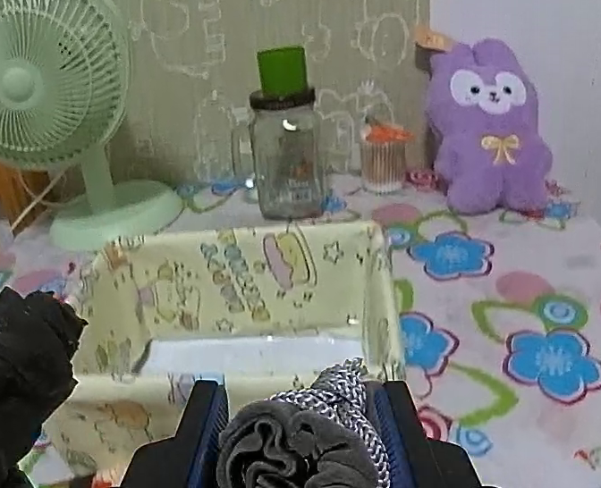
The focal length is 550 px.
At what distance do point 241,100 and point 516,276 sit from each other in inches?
16.62

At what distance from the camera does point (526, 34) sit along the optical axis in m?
0.637

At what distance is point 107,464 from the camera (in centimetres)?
27.7

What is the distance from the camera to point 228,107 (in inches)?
28.03

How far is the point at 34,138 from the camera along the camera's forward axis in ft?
1.658

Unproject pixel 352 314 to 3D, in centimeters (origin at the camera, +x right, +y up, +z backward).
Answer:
(3.8, -5.1, -39.4)

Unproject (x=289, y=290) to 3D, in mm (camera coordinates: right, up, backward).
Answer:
(-8, -33, -389)

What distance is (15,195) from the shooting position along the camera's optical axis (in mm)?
741

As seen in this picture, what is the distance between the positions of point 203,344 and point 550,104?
0.559m

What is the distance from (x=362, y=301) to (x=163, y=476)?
0.314m

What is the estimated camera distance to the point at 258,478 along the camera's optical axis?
9.2 centimetres

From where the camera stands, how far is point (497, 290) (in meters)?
0.455

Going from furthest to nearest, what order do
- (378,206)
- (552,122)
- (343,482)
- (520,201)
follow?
(552,122), (378,206), (520,201), (343,482)

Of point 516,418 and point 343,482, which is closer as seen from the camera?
point 343,482

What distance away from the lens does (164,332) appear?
411 mm

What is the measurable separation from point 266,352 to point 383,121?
416mm

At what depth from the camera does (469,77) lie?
0.600 metres

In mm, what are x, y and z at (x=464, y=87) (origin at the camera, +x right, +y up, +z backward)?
(188, 180, -595)

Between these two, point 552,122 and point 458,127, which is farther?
point 552,122

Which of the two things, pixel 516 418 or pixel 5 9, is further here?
pixel 5 9

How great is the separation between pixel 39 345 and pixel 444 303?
1.179 ft

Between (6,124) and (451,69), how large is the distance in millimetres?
497

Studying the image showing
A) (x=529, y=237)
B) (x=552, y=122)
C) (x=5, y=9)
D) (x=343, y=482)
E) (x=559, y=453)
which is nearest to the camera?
(x=343, y=482)
